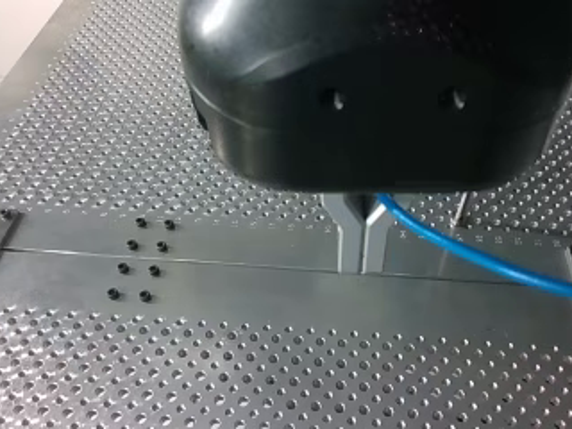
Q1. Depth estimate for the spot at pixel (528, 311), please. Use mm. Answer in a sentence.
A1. That's 498 mm.

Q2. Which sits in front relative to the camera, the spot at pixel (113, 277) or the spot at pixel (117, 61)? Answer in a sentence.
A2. That's the spot at pixel (113, 277).

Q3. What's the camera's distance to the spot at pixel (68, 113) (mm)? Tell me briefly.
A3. Looks like 715 mm.

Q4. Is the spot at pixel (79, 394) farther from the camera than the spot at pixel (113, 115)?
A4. nope

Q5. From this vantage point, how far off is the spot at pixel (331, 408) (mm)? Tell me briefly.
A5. Around 442 mm.

